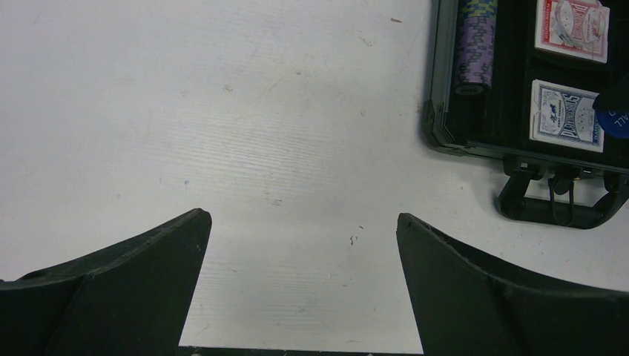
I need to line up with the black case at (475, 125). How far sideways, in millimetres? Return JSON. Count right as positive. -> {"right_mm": 170}
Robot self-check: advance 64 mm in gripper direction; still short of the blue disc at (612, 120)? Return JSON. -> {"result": true}
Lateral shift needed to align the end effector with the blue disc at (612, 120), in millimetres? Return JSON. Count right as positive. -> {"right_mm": 272}
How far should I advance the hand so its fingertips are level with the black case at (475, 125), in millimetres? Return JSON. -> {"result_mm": 172}
